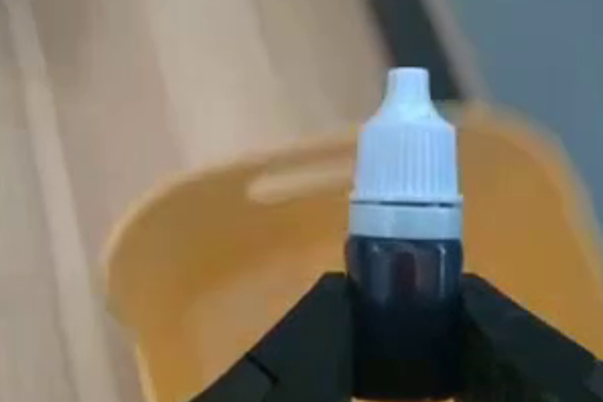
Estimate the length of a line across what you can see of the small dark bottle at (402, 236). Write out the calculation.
Actual span ≈ 1.6 cm
Edge pixels: (350, 236), (459, 236)
Span in the image = 459 − 350 = 109 px
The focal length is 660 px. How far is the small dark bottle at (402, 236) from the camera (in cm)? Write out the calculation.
Depth = focal length × actual span / span in the image = 660 × 1.6 / 109 = 9.7 cm
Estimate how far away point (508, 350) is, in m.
0.078
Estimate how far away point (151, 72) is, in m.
0.281
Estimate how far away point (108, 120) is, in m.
0.272
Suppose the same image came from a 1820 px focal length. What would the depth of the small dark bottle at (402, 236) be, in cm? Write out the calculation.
Depth = focal length × actual span / span in the image = 1820 × 1.6 / 109 = 26.7 cm
